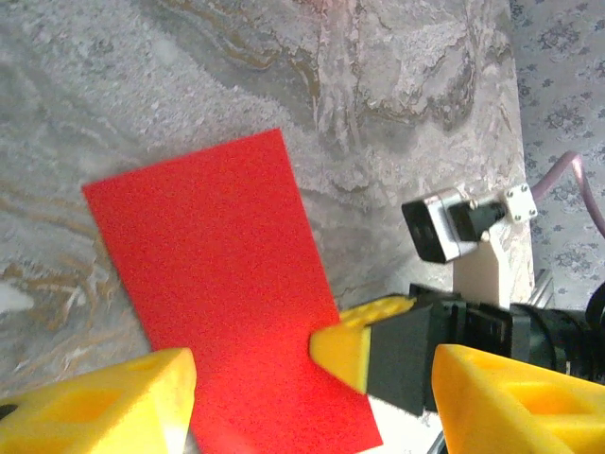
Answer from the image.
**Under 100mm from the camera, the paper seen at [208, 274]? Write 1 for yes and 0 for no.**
0

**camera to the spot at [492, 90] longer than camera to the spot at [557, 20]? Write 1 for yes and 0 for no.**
0

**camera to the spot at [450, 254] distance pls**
approximately 210mm

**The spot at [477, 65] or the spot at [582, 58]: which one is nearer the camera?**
the spot at [477, 65]

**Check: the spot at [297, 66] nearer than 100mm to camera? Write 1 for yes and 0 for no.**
0

